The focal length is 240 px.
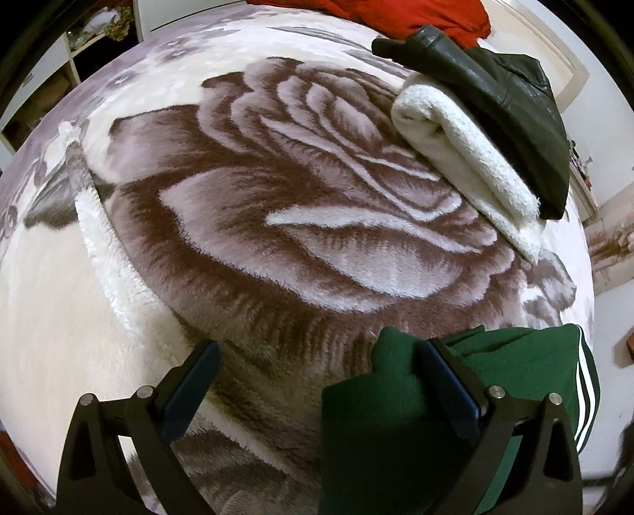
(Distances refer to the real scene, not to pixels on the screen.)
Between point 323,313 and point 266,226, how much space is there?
0.231 ft

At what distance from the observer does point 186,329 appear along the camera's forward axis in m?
0.128

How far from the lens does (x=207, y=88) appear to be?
20.0 cm

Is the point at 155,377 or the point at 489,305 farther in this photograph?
the point at 489,305

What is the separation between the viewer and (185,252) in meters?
0.142

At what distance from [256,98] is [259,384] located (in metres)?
0.264

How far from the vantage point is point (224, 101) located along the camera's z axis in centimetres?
19.6

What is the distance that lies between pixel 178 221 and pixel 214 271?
0.156ft

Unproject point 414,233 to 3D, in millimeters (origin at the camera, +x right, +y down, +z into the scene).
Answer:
(83, -30, 200)

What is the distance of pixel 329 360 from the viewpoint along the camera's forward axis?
0.147 metres

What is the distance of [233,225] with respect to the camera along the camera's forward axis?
15.7cm

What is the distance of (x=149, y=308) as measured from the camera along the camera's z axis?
107 millimetres

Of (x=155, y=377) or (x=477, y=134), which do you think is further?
(x=477, y=134)

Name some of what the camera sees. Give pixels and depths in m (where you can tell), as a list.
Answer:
- white rolled towel (468, 158): 0.197 m
- black leather jacket (499, 103)
- green garment (396, 415): 0.110 m
- rose-patterned blanket (277, 221): 0.167 m

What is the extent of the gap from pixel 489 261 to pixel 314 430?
0.235m

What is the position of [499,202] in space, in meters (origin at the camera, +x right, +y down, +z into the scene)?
(0.208, -0.075, 0.217)

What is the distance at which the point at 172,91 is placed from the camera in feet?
0.629
